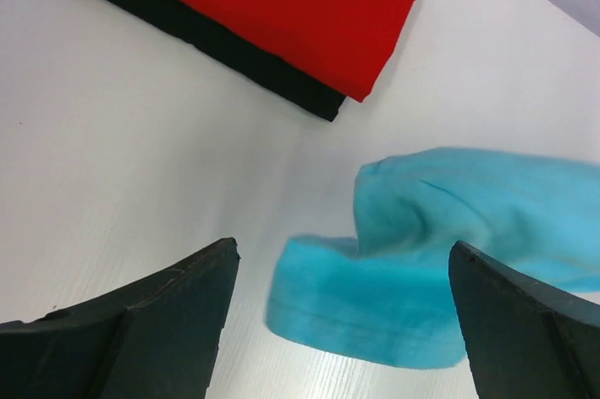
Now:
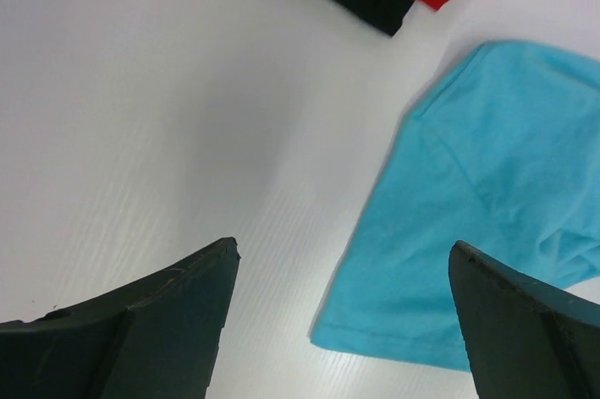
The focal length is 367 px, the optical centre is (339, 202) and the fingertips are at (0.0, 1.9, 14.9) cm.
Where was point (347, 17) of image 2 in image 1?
[293, 107]
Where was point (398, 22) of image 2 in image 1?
[335, 112]
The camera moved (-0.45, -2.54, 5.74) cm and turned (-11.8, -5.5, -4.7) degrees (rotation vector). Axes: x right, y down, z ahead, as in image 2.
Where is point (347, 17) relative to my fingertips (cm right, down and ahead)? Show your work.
In image 1: (293, 107)
Lens distortion: small
Corrected for the turn = (293, 107) rotated by (11.8, 5.5, 4.7) degrees = (338, 19)
Shift in x = 338 - 347 = -9 px, too small to triangulate
Estimated depth ≈ 26.6 cm
Right of the camera ≈ 0.6 cm
Down from the camera ≈ -13.6 cm
From the fingertips = (right, down, depth) - fingertips = (0.6, -13.6, 26.6) - (0.0, 1.9, 14.9) = (0.6, -15.5, 11.7) cm
Between the fingers? no
